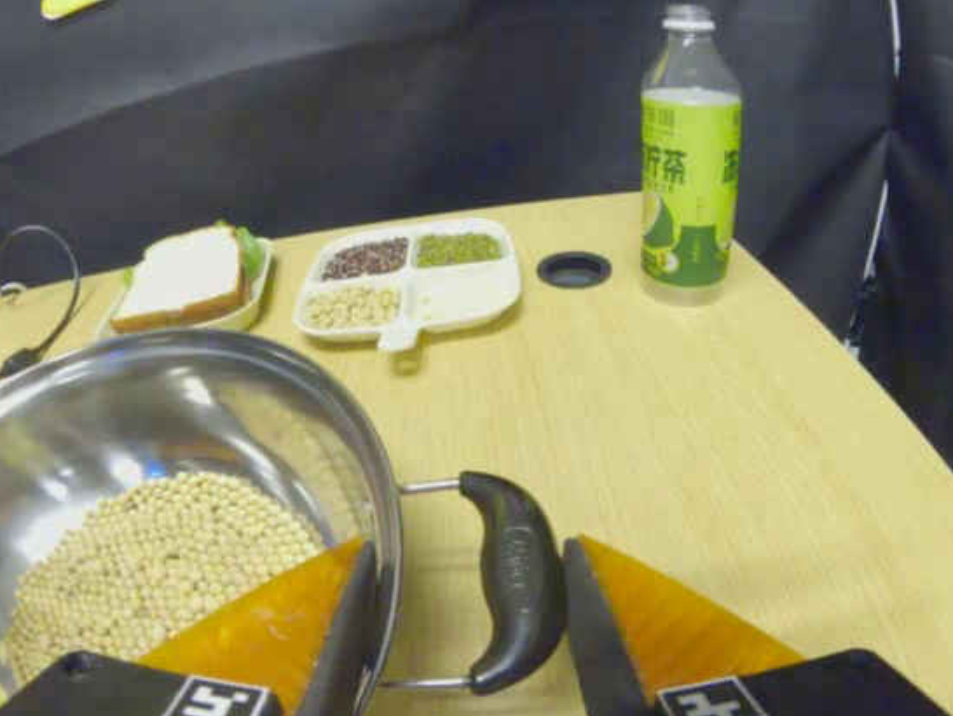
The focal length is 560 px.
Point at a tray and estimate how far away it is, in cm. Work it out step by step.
Position in the image: (463, 296)
Opposite edges: (295, 305), (517, 268)
Size in pixels = √((517 - 295)² + (305 - 268)²) = 225 px
True size ≈ 16.9 cm
Distance = focal length × true size / size in pixels = 560 × 16.9 / 225 = 42.1 cm
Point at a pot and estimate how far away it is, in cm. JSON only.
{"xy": [191, 400], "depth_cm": 24.2}
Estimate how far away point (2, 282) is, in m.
0.620
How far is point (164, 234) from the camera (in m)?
0.672
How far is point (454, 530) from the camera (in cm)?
23.4
